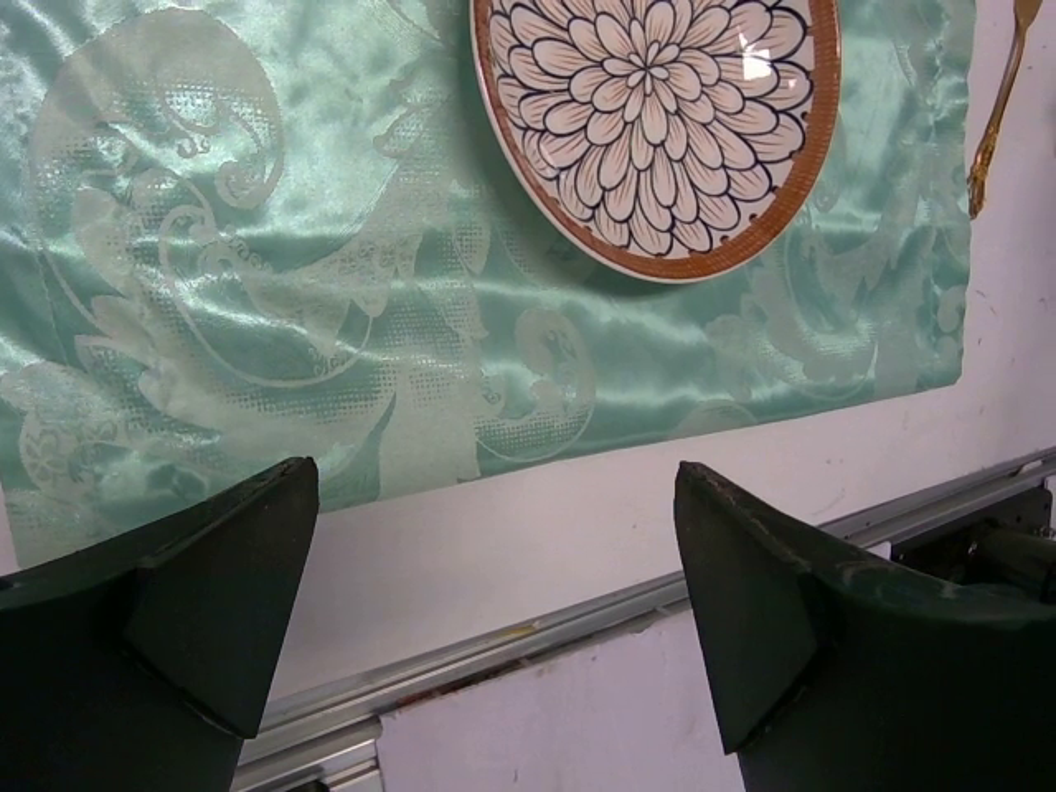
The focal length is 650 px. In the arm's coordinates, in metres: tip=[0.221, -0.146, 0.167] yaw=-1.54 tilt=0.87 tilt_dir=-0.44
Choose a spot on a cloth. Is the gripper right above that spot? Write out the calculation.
Cloth: at (276, 248)
Going straight down, the gripper lands at: (345, 400)
Gap right in the picture ≈ -0.026 m
Gap up in the picture ≈ 0.064 m
Picture right, in the arm's axes = (cos(yaw), sin(yaw)) = (cos(-1.54), sin(-1.54)) = (0.031, -1.000)
Picture up, in the arm's axes = (-sin(yaw), cos(yaw)) = (1.000, 0.031)
Move = gap right × picture right + gap up × picture up = -0.026 × (0.031, -1.000) + 0.064 × (1.000, 0.031) = (0.063, 0.028) m
New position = tip + move = (0.221, -0.146) + (0.063, 0.028) = (0.284, -0.118) m
Length of the move = √(0.063² + 0.028²) = 0.069 m
Lined up (within 0.02 m)? 0.069 ≥ 0.02, so no
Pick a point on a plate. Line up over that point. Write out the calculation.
Plate: at (665, 127)
Going straight down, the gripper lands at: (345, 400)
Gap right in the picture ≈ 0.160 m
Gap up in the picture ≈ 0.129 m
Picture right, in the arm's axes = (cos(yaw), sin(yaw)) = (cos(-1.54), sin(-1.54)) = (0.031, -1.000)
Picture up, in the arm's axes = (-sin(yaw), cos(yaw)) = (1.000, 0.031)
Move = gap right × picture right + gap up × picture up = 0.160 × (0.031, -1.000) + 0.129 × (1.000, 0.031) = (0.134, -0.156) m
New position = tip + move = (0.221, -0.146) + (0.134, -0.156) = (0.355, -0.302) m
Length of the move = √(0.134² + (-0.156)²) = 0.206 m
Lined up before moving (within 0.02 m)? 0.206 ≥ 0.02, so no
